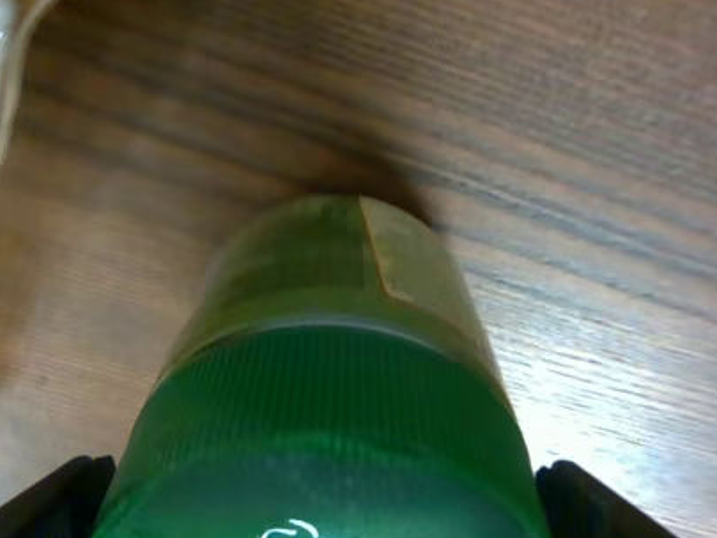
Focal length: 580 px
est. distance pixel 68,482 to pixel 390,384 (centimeters):
5
pixel 153,489 camera range (centimeters):
7
depth of pixel 71,501 (centimeters):
8
pixel 390,384 observed depth (centimeters):
7
pixel 565,261 depth from viewpoint (centimeters):
15
depth reading for pixel 445,328 (centimeters):
9
